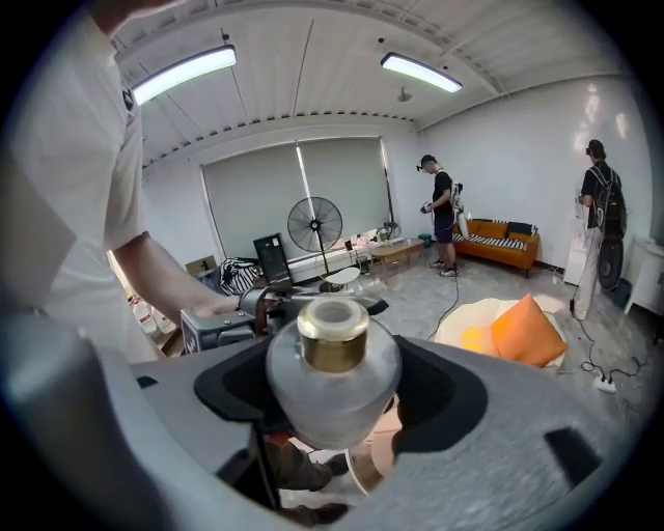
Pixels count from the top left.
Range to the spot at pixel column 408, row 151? I'd say 2.96 m.
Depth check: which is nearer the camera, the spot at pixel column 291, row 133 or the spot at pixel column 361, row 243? I'd say the spot at pixel column 291, row 133.
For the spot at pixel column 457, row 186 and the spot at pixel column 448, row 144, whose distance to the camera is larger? I think the spot at pixel column 448, row 144.
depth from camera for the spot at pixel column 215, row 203 About 2.39 m from the camera.
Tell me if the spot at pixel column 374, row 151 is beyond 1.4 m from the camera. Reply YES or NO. YES
